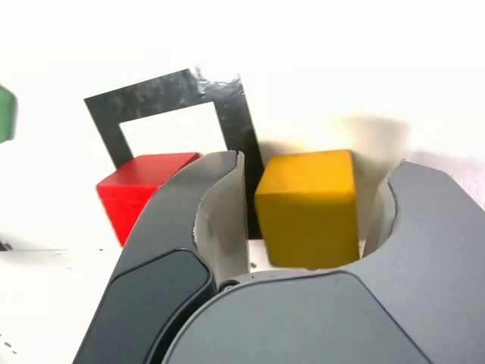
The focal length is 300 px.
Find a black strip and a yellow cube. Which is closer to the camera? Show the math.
Black strip: at (184, 89), depth ≈ 15.3 cm
Yellow cube: at (305, 192), depth ≈ 11.7 cm
Comparison: 11.7 < 15.3
Closer to the camera: yellow cube
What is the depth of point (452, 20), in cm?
11.0
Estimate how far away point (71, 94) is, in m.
0.174
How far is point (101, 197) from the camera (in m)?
0.148
